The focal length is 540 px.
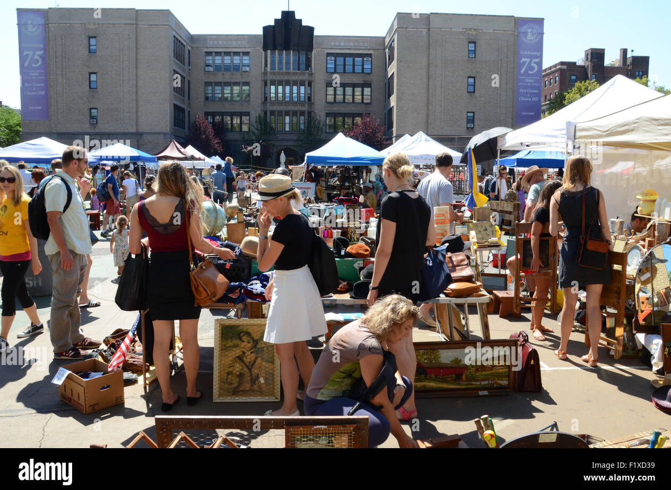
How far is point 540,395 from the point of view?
470 centimetres

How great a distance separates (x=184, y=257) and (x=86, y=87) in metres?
50.6

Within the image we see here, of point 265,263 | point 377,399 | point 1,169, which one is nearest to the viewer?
point 377,399

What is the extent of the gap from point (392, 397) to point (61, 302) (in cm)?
368

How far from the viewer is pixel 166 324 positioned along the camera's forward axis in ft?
14.0

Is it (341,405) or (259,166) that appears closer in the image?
(341,405)

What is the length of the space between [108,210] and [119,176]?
248 inches

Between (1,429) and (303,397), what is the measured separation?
7.52 ft

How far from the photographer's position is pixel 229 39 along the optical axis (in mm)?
54549

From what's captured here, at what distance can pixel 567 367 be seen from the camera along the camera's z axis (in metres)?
5.37

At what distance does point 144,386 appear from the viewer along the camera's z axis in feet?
15.9

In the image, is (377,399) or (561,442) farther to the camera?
(377,399)

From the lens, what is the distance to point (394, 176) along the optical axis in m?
4.28

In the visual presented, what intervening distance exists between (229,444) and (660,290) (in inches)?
185

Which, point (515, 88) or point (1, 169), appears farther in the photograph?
point (515, 88)

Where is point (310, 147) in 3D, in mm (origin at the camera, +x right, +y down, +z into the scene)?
(-2506, -9820, 53925)

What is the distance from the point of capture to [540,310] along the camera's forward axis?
6.30m

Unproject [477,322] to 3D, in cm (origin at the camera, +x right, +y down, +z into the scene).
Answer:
(188, 103, 708)

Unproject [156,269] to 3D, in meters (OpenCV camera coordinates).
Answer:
(-1.40, 0.19, 4.19)

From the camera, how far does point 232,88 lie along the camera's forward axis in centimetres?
5515

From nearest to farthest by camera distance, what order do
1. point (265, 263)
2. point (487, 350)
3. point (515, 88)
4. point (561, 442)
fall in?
point (561, 442), point (265, 263), point (487, 350), point (515, 88)

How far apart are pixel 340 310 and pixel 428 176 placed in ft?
7.42

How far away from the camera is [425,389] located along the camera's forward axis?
4680 millimetres
